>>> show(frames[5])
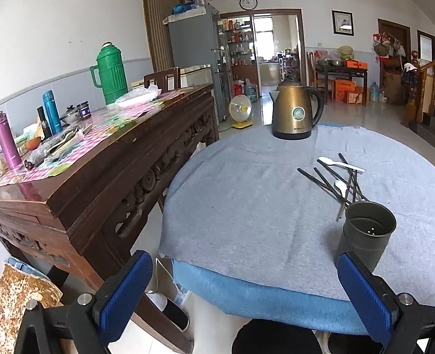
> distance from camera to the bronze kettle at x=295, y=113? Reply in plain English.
That's 0.70 m.
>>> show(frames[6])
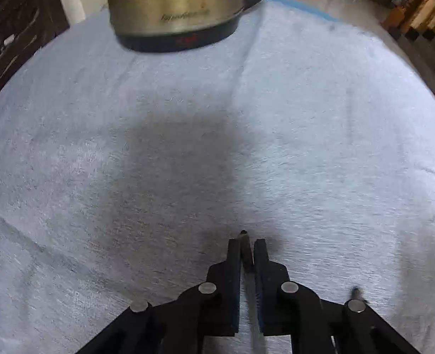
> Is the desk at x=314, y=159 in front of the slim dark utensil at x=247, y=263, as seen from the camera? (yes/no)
No
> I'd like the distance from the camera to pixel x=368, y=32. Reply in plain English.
Around 0.24 m.
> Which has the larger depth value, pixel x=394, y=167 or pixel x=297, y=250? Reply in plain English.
Pixel x=394, y=167 is more distant.
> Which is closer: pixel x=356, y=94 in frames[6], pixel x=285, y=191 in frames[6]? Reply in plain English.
Pretty sure it's pixel x=285, y=191 in frames[6].
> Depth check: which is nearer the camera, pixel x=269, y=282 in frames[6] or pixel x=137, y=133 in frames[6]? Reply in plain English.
Looks like pixel x=269, y=282 in frames[6].
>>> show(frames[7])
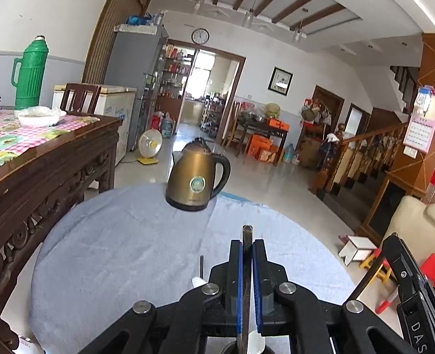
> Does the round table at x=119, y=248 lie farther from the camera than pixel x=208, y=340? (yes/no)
Yes
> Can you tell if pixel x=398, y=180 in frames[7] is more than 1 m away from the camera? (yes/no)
Yes
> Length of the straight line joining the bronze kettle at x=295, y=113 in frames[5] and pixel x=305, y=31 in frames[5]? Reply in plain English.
The distance is about 4.25 m.
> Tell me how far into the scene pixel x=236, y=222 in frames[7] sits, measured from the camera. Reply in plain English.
Roughly 0.71 m from the viewpoint.
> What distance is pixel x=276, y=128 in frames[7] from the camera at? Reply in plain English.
Roughly 4.05 m.
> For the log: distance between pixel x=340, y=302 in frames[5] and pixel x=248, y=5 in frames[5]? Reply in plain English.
Somewhere around 4.95 m.
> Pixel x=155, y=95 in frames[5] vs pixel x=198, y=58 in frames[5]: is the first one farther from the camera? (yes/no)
No
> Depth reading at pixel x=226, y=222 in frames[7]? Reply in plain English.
0.70 m.
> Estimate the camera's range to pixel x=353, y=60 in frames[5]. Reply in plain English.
3.37 m, roughly.
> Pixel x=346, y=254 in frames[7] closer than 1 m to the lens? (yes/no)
No
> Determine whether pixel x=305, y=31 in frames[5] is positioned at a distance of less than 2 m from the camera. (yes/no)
No
